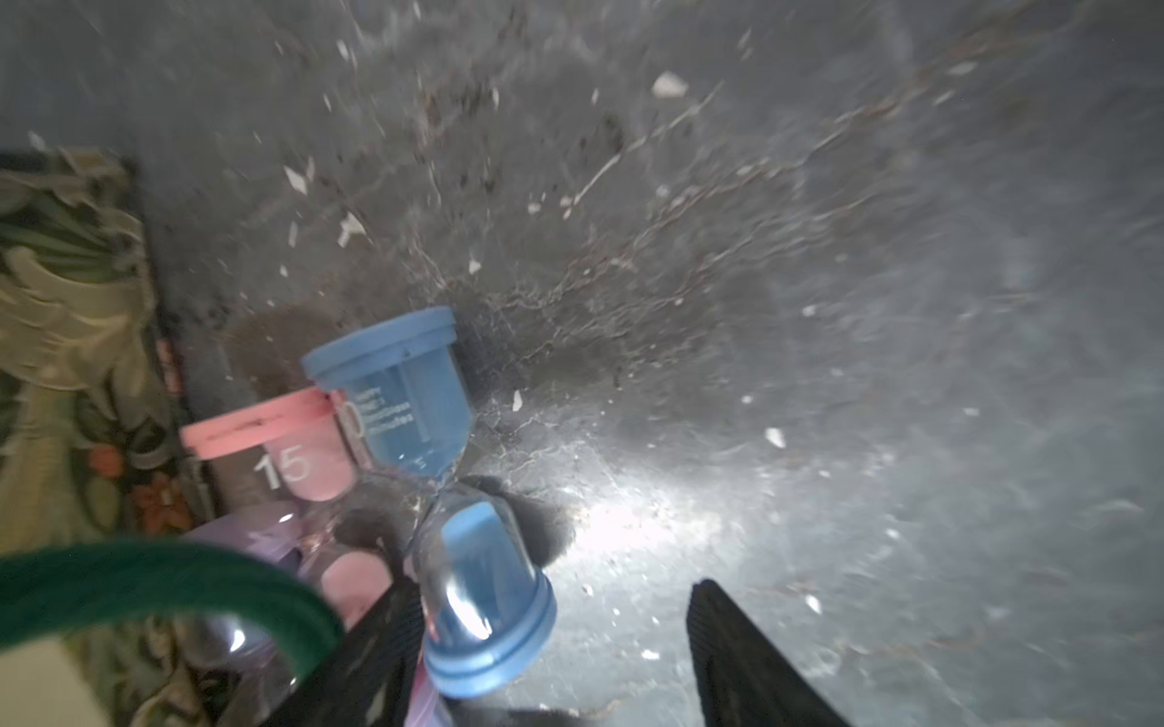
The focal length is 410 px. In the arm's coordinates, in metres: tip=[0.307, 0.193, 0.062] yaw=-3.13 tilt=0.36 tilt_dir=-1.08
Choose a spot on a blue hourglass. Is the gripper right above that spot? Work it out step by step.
Blue hourglass: pixel (408, 402)
Going straight down, the gripper lands at: (589, 496)
Offset right in the picture ≈ -0.049 m
Offset up in the picture ≈ 0.037 m
Picture right, in the arm's axes = (cos(yaw), sin(yaw)) = (cos(-3.13), sin(-3.13)) = (-1.000, -0.012)
Picture up, in the arm's axes = (-sin(yaw), cos(yaw)) = (0.012, -1.000)
Move = offset right · picture right + offset up · picture up = -0.049 · (-1.000, -0.012) + 0.037 · (0.012, -1.000) = (0.049, -0.036) m
New position = tip + move = (0.307, 0.193) + (0.049, -0.036) = (0.356, 0.157) m
Distance to move = √(0.049² + (-0.036)²) = 0.061 m
Lined up (within 0.02 m)? 0.061 ≥ 0.02, so no
